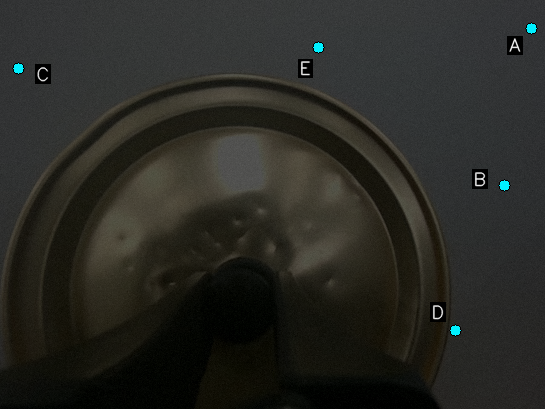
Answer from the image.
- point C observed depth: 26.4 centimeters
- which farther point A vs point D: point D
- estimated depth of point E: 30.6 centimeters
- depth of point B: 37.4 centimeters
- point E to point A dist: 23.8 centimeters
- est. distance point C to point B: 48.8 centimeters
